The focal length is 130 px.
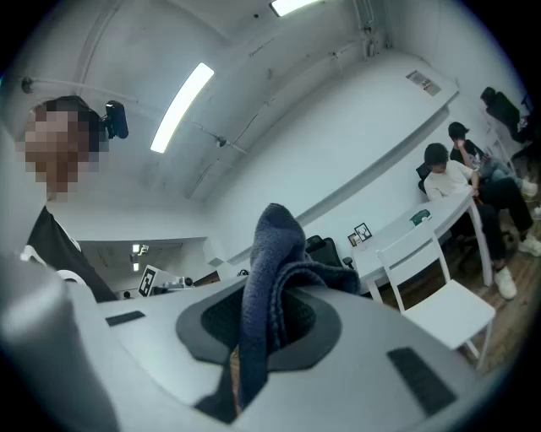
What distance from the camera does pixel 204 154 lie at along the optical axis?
2.152 metres

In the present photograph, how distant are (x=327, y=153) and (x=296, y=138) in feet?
1.889

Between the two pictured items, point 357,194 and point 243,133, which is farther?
point 243,133

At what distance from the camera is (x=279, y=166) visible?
6.447 feet

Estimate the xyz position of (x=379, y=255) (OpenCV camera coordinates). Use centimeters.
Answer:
(63.2, 21.7, 55.7)

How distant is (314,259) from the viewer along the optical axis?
5.252ft

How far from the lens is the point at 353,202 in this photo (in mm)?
1488

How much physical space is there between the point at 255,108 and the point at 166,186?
2332 millimetres

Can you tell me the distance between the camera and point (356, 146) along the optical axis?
1.342 m

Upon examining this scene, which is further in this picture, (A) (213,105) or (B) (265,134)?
(B) (265,134)

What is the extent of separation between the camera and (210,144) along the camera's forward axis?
202.9cm

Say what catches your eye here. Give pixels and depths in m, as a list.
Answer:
- dark blue cloth (272, 254): 0.082 m

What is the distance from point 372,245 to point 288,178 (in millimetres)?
1388

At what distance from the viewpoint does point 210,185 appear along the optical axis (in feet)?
8.921

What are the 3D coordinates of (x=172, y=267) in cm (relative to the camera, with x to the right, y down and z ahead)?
(-401.6, 223.8, 461.1)

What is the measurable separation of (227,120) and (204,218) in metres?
2.110

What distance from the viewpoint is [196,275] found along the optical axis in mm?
3383

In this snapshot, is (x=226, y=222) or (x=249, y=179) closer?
(x=249, y=179)
